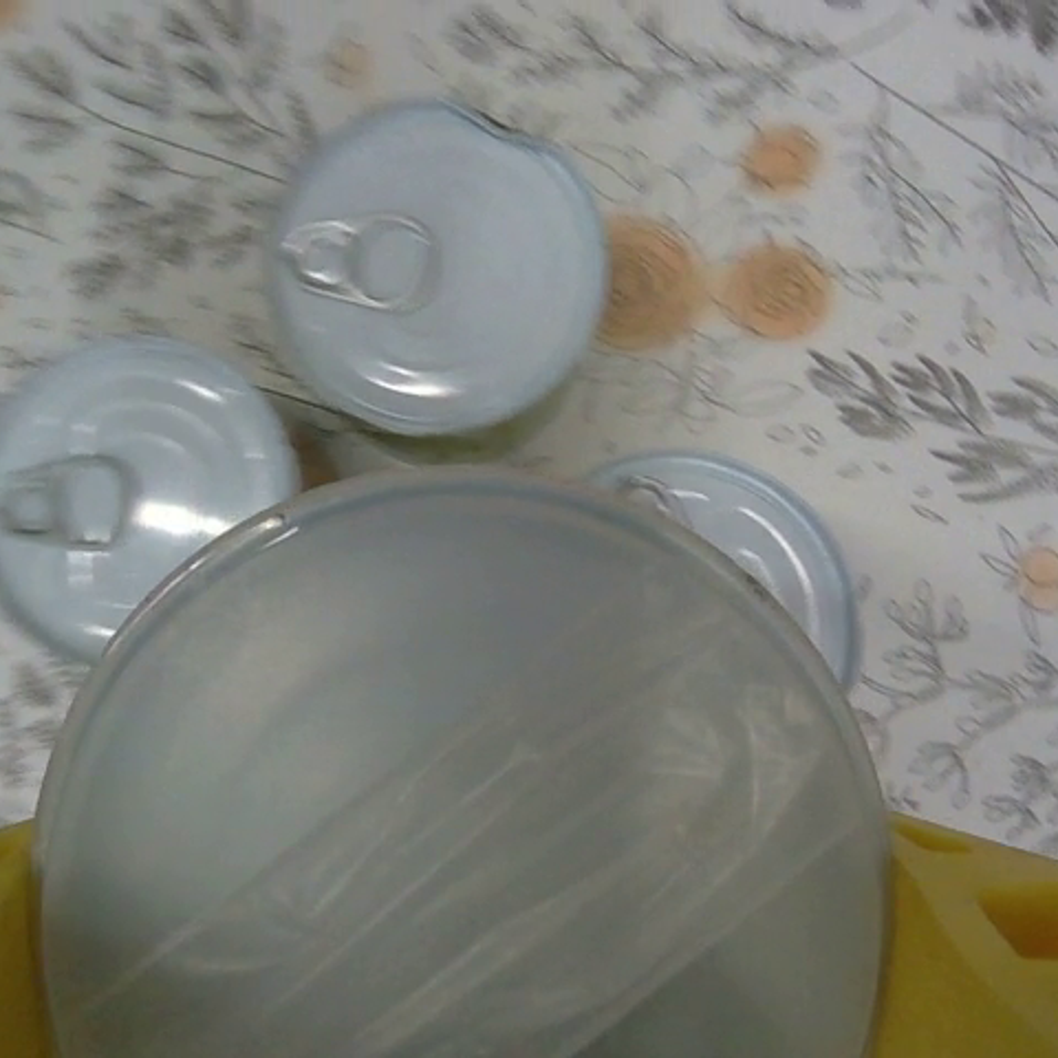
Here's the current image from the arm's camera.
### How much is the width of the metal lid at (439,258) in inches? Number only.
2.9

